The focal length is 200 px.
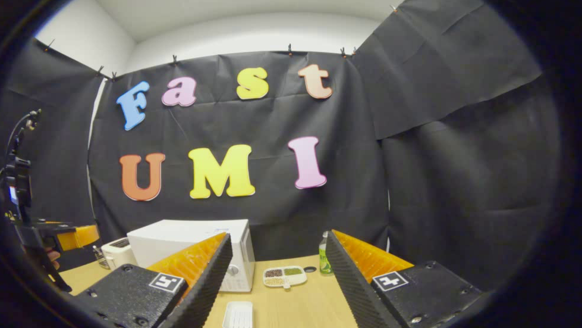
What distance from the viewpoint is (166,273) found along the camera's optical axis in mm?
71

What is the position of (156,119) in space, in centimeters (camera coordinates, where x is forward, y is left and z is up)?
(89.9, 80.4, 29.9)

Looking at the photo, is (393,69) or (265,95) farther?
(265,95)

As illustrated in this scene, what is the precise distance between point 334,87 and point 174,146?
3.403 feet

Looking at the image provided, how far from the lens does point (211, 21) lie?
1460mm

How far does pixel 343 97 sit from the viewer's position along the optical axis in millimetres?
1038

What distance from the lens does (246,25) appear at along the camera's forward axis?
57.90 inches

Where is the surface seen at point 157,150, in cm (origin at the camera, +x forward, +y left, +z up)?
(88.6, 76.0, 8.0)

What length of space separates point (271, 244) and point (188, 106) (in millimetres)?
1011

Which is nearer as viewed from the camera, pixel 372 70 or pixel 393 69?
pixel 393 69

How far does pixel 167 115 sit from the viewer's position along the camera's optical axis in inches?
36.34

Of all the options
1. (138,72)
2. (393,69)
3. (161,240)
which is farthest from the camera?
(138,72)

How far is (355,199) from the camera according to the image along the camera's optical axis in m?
0.97

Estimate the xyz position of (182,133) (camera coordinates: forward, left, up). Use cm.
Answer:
(94.4, 62.2, 19.6)

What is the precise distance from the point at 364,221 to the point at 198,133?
107.4 centimetres

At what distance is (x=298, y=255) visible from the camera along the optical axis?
914mm

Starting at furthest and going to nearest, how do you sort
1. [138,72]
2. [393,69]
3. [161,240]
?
[138,72], [393,69], [161,240]

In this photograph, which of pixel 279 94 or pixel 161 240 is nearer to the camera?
pixel 161 240

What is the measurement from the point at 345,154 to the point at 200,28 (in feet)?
7.17

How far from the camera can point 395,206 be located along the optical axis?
87.6cm

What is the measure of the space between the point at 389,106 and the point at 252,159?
0.80 metres

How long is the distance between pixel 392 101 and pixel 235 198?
1.00m

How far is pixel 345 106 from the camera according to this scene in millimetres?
1038
